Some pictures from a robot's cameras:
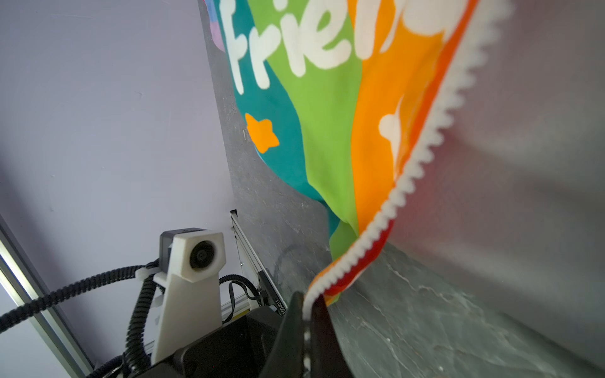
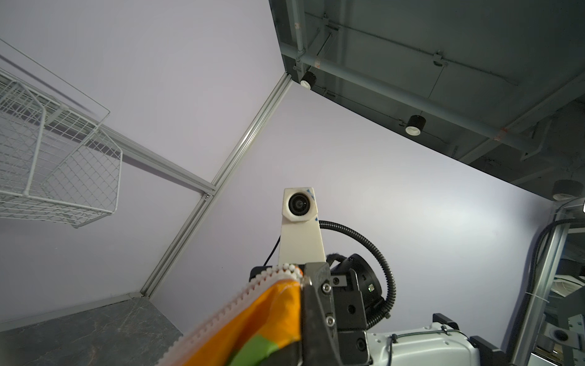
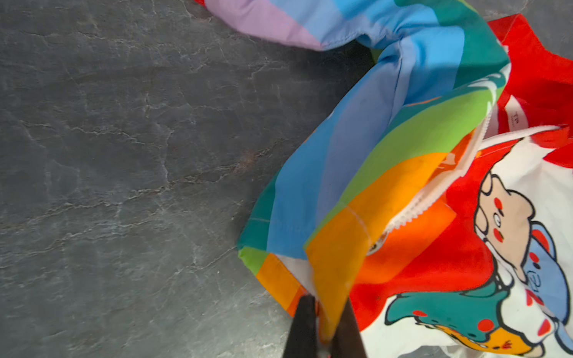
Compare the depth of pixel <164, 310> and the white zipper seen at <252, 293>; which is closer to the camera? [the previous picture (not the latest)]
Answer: The white zipper seen at <252, 293>
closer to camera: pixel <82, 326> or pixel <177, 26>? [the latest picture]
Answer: Pixel <82, 326>
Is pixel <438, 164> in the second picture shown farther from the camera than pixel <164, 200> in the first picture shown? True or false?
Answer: True
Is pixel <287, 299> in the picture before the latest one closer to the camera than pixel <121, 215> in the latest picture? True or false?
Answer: True
